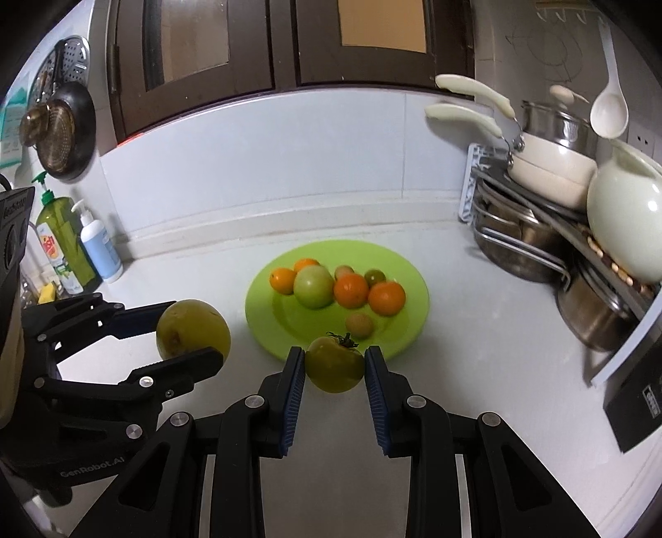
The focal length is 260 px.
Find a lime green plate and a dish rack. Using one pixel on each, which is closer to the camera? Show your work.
Lime green plate: pixel (279, 322), depth ≈ 28.3 cm
Dish rack: pixel (486, 163), depth ≈ 36.3 cm
Depths: 28.3 < 36.3
Closer: lime green plate
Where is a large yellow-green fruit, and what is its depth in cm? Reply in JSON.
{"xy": [191, 325], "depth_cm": 12.2}
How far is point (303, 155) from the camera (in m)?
0.382
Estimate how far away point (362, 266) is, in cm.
35.5
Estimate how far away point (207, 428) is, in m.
0.066
